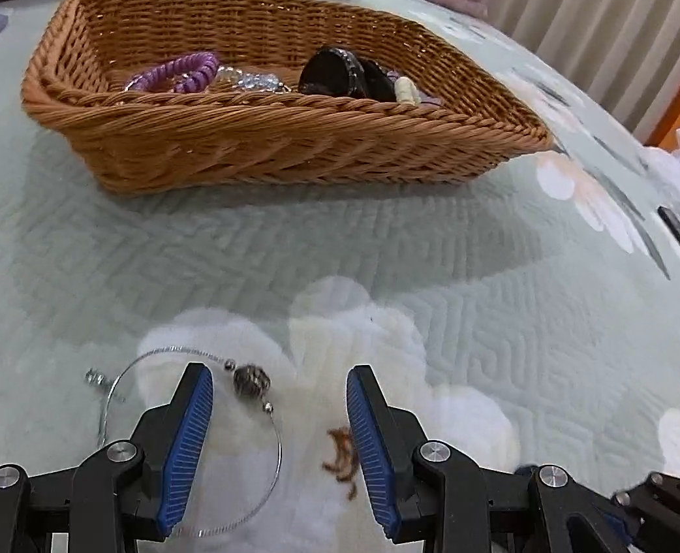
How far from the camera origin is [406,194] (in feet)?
0.750

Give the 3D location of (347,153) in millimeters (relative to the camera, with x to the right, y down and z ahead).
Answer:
(4, -59, 186)

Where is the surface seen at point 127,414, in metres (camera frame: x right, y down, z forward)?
(-0.064, 0.043, 0.106)

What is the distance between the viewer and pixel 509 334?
0.185 m

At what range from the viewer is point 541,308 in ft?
0.679

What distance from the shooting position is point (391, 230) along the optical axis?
0.202 m

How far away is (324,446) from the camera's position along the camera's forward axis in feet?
0.402

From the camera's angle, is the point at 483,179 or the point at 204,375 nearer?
the point at 204,375

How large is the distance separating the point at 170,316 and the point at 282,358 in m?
0.043

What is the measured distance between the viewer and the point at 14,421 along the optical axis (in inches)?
3.45

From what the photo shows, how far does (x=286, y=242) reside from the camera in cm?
17.3

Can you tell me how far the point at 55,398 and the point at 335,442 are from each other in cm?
9.2

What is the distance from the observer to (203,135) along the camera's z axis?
0.425 ft

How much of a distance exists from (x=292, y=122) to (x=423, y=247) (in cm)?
10.0

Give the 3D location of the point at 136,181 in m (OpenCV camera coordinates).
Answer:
(-0.084, -0.040, 0.150)

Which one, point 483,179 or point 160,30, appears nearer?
point 160,30

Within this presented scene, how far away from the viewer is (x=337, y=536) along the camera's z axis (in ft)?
0.343

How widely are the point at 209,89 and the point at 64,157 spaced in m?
0.083

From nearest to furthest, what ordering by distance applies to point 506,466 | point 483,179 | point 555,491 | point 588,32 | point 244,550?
1. point 555,491
2. point 244,550
3. point 506,466
4. point 483,179
5. point 588,32

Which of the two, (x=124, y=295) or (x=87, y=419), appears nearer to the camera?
(x=87, y=419)

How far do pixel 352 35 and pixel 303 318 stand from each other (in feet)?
0.841

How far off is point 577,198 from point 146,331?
0.379 metres

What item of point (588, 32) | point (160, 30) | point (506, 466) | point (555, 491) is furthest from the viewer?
point (588, 32)
